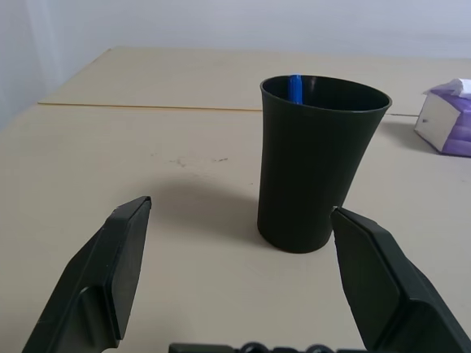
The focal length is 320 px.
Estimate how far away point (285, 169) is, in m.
0.213
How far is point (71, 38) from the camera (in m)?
1.157
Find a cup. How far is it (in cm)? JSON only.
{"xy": [320, 162], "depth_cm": 20.0}
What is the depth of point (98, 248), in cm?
9.0
